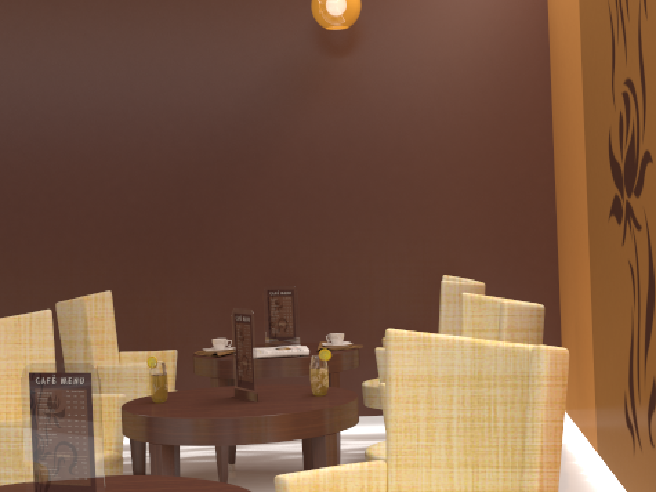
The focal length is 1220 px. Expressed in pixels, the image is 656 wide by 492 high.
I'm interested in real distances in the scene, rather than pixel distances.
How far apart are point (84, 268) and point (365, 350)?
1.87 m

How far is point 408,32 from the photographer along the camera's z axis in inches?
308

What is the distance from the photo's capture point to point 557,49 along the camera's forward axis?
7344 millimetres

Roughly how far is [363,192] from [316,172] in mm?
329

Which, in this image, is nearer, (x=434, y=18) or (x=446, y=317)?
(x=446, y=317)

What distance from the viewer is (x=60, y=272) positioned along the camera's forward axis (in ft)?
25.5

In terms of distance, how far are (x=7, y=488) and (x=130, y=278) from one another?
4840 mm

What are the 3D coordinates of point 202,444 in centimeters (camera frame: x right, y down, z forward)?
(-42, 66, 409)

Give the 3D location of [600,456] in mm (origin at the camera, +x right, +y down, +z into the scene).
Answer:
(1367, 1059, 6185)

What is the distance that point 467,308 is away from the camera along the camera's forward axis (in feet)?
16.1

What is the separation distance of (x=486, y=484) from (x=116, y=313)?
505 cm

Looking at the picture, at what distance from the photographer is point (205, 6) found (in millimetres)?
7843

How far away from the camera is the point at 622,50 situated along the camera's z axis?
196 inches

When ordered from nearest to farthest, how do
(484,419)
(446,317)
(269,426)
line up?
(484,419) < (269,426) < (446,317)

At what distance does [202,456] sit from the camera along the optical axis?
7200 millimetres

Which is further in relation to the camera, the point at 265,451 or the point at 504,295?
the point at 504,295

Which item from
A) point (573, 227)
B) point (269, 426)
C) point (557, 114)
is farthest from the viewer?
point (557, 114)

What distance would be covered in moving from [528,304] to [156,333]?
13.1ft

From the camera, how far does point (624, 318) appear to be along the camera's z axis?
5.21m

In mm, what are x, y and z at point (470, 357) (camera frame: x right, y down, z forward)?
(363, 284, 3138)

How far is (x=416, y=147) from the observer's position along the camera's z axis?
7.84m

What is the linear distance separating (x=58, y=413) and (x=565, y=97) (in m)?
4.91
